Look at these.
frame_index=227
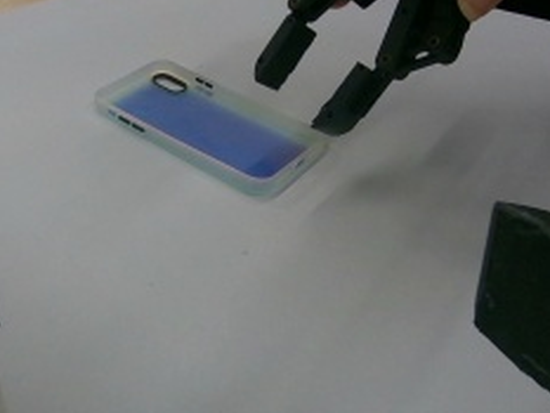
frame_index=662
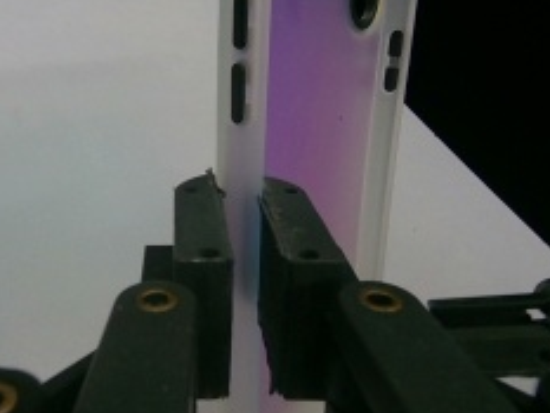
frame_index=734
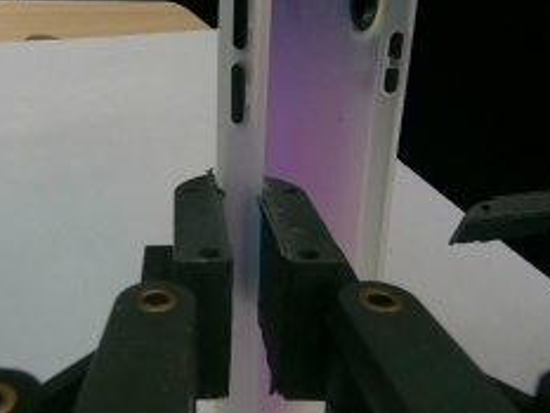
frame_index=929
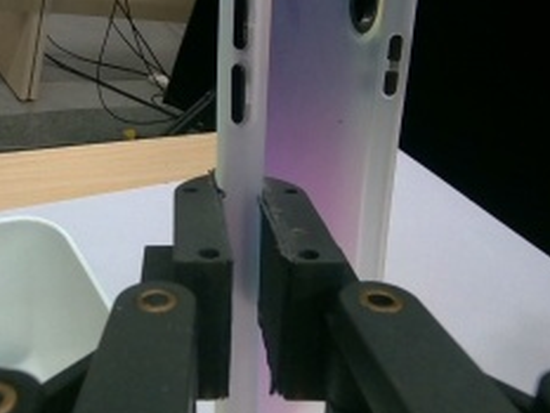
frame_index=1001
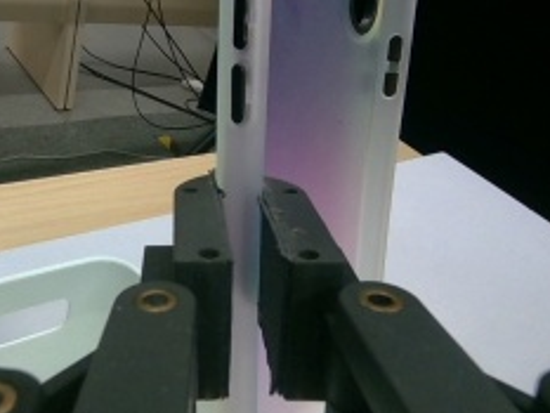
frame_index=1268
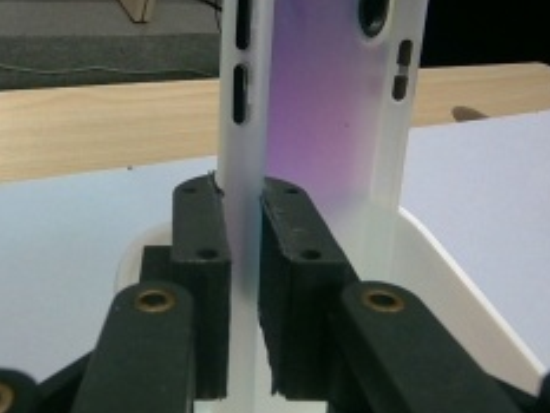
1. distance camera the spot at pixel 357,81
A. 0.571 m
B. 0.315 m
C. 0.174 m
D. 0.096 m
C. 0.174 m
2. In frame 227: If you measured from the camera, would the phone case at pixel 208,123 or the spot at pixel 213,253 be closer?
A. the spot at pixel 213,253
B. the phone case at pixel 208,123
A. the spot at pixel 213,253
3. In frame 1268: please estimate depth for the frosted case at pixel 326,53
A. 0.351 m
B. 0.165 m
B. 0.165 m
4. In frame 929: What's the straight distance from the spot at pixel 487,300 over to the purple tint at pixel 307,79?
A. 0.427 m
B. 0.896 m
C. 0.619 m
A. 0.427 m
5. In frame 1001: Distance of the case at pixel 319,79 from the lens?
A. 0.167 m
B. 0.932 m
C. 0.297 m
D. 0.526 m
A. 0.167 m
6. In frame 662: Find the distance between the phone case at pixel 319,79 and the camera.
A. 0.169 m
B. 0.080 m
A. 0.169 m
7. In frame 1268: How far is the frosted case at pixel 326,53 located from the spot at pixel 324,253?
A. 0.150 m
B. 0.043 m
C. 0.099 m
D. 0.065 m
C. 0.099 m
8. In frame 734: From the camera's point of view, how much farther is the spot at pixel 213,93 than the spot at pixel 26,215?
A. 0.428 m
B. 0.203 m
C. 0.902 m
B. 0.203 m
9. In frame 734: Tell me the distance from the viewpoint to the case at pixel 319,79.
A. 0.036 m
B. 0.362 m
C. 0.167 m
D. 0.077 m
C. 0.167 m
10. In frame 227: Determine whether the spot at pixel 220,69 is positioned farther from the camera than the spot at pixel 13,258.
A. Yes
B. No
A. Yes
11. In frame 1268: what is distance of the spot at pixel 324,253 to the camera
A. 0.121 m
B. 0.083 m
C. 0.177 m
B. 0.083 m
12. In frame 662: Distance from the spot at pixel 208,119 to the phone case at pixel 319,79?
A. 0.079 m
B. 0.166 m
B. 0.166 m
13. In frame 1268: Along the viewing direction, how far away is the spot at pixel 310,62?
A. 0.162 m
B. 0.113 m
A. 0.162 m
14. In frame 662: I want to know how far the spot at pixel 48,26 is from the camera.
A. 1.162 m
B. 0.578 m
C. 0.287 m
C. 0.287 m
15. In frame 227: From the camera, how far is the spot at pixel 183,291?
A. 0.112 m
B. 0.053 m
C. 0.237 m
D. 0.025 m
C. 0.237 m
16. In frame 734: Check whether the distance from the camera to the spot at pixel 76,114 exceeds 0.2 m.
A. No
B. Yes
B. Yes
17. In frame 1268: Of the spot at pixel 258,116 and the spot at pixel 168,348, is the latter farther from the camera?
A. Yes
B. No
B. No
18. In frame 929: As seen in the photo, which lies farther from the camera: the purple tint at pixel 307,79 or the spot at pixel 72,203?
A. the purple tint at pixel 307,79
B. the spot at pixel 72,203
B. the spot at pixel 72,203
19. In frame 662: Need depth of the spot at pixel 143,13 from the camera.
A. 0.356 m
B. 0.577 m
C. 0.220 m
A. 0.356 m
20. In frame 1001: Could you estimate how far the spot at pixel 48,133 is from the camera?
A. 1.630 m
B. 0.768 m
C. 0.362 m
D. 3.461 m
A. 1.630 m
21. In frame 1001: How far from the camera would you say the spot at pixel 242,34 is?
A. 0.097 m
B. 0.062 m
A. 0.097 m
